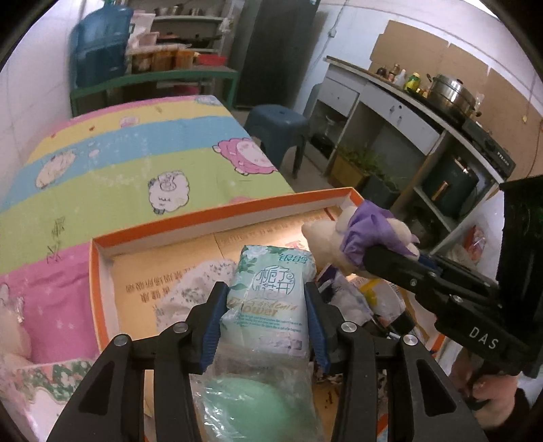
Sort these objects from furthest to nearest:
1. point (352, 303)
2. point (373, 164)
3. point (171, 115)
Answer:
point (373, 164) → point (171, 115) → point (352, 303)

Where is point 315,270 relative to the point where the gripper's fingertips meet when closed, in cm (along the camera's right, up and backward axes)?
(3.3, 0.9, -1.0)

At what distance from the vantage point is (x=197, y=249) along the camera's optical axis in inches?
7.18

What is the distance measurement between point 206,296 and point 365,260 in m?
0.104

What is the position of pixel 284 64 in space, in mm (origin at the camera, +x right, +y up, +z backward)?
(171, 1702, -1614)

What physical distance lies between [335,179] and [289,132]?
508 millimetres

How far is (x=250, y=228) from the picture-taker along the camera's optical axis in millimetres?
213

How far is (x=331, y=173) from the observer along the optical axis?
127.7 centimetres

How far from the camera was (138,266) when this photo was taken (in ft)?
0.504

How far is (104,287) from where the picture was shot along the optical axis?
12.1 cm

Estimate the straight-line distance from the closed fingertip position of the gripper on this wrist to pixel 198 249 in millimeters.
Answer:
84

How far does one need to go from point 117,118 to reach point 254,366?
0.501 m

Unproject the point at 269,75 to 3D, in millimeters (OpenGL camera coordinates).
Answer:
(19, 1566, -1670)

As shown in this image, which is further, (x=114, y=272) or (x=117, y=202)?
(x=117, y=202)

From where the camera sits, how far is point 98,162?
224 millimetres

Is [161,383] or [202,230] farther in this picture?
[202,230]

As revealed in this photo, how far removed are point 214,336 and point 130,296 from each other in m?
0.100

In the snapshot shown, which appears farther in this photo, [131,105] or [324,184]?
[324,184]

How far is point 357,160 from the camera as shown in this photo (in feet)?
3.699

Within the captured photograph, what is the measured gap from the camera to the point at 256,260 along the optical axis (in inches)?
5.37

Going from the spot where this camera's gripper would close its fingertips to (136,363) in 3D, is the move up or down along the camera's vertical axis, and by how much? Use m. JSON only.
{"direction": "down", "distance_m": 0.017}

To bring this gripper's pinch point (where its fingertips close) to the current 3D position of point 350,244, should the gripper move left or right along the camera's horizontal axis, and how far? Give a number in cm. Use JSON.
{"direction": "right", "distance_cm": 5.1}

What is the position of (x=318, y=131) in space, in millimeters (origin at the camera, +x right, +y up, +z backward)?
(365, 736, -1362)

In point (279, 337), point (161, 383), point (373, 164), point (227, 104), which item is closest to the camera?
point (161, 383)

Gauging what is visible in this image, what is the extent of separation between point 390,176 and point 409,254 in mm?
1254

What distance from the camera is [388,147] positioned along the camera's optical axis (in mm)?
1142

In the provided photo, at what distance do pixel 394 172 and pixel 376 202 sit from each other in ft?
1.004
